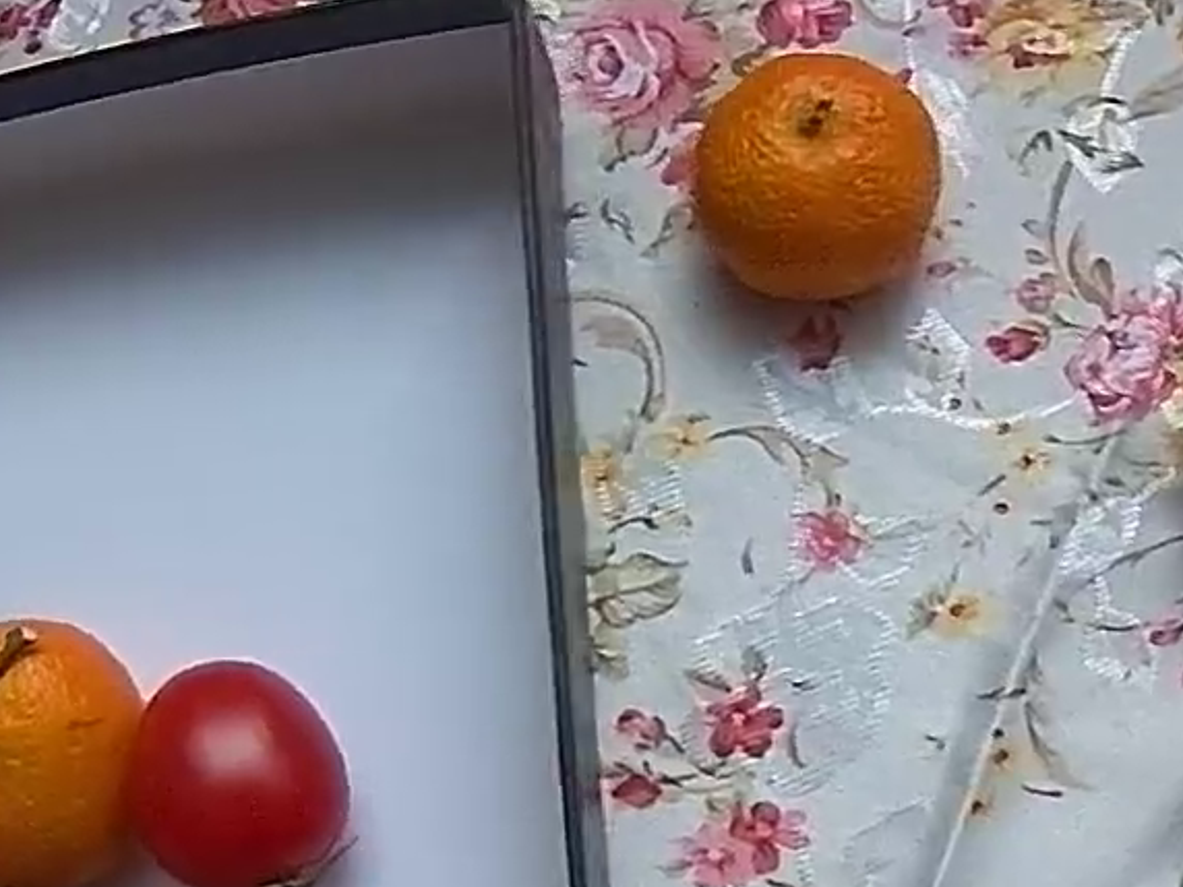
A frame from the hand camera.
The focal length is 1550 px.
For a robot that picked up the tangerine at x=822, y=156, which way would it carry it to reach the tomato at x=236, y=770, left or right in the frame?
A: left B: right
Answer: A
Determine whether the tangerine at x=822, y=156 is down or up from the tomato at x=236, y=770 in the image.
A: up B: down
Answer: A
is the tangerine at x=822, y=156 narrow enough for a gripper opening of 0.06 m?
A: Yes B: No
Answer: A
